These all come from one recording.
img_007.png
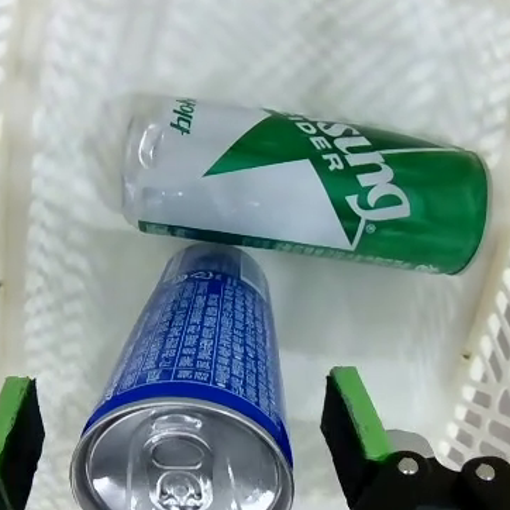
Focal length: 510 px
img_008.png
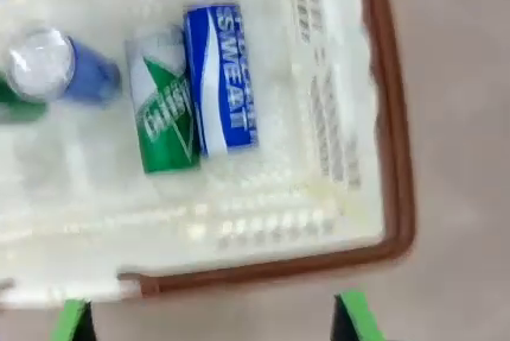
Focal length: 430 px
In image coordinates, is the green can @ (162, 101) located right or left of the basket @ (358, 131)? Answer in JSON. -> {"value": "left"}
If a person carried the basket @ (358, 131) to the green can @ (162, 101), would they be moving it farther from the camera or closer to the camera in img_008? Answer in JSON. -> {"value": "farther"}
